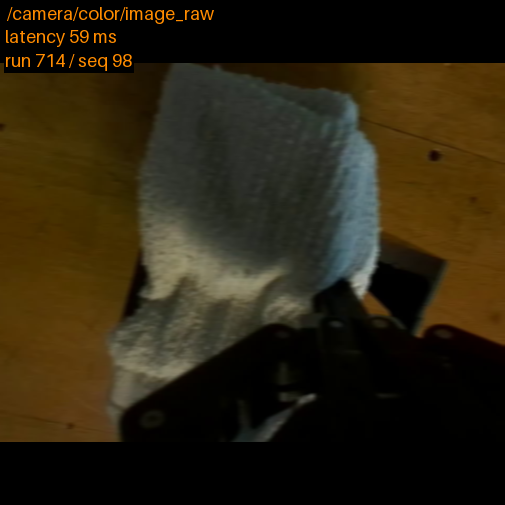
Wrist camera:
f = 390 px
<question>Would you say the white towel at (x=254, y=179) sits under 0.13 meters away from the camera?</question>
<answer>no</answer>
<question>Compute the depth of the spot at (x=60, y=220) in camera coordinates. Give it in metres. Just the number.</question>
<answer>0.297</answer>
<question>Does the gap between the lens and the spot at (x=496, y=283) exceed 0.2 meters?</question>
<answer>yes</answer>
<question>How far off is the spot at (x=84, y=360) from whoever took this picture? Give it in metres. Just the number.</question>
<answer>0.324</answer>
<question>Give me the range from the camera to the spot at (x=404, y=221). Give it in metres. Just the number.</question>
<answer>0.300</answer>
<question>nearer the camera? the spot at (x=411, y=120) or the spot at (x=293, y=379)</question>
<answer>spot at (x=293, y=379)</answer>
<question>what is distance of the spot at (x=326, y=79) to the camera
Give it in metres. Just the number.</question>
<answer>0.274</answer>
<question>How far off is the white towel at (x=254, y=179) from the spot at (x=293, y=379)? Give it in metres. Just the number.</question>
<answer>0.088</answer>
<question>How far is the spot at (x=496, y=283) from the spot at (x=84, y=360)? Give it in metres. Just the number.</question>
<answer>0.347</answer>
